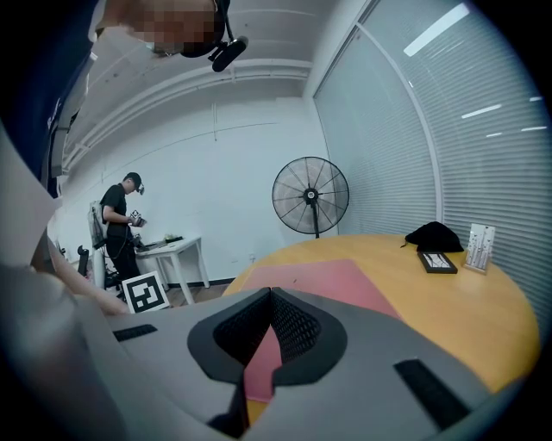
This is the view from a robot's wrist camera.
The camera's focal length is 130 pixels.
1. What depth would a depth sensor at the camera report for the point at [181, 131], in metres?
I'd estimate 1.36 meters.
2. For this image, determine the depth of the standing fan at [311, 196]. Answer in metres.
1.23 meters.
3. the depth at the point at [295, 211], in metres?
About 1.31 meters from the camera.
